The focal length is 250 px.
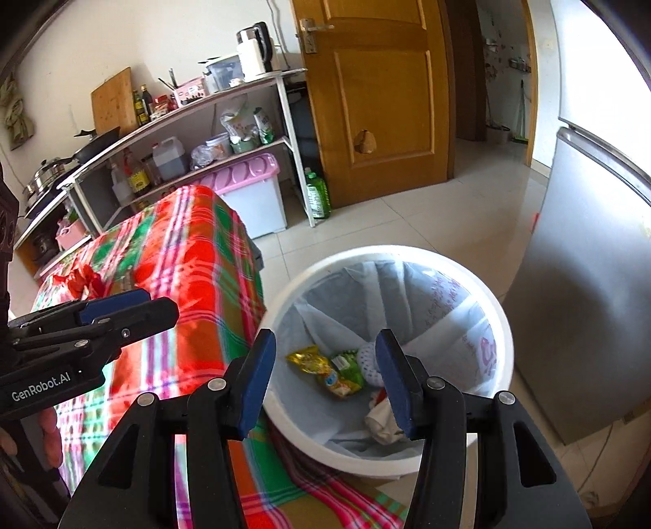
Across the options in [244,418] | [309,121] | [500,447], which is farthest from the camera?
[309,121]

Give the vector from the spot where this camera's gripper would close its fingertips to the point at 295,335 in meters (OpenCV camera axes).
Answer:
(-0.033, 0.033, 0.146)

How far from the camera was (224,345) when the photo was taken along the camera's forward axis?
0.199m

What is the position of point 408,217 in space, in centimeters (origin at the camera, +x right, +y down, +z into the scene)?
(41.2, -27.3, 115.6)

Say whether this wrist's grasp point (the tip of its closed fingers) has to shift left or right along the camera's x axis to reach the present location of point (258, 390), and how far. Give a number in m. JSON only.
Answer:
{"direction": "left", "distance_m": 0.026}

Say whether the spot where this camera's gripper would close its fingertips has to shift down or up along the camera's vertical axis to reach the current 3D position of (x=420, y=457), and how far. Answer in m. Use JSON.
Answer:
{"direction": "down", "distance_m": 0.091}

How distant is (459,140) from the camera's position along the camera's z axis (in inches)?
79.50

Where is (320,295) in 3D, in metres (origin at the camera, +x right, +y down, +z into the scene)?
(-0.005, 0.026, 0.298)

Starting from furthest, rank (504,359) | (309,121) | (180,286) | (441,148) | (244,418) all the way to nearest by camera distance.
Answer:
(441,148), (309,121), (180,286), (504,359), (244,418)

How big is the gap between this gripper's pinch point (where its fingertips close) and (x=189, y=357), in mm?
120

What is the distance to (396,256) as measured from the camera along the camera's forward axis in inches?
11.38

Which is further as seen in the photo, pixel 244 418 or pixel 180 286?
pixel 180 286

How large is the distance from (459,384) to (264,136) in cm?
126.1

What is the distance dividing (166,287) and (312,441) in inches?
8.31

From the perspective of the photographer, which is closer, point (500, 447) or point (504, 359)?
point (500, 447)

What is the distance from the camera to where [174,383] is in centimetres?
15.4

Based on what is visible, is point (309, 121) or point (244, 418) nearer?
point (244, 418)

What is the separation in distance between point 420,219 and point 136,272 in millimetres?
1159

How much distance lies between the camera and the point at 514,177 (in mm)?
1400

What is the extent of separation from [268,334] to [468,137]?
2848 millimetres

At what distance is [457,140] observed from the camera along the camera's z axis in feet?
6.553

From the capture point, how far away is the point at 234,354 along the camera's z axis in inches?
8.09

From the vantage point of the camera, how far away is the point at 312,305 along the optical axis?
0.296 m

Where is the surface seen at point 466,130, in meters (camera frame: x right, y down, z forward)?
(1.470, -1.474, 1.956)

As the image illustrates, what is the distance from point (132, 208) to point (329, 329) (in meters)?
1.434

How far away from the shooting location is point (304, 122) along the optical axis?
3.456 feet

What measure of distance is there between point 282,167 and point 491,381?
4.680 feet
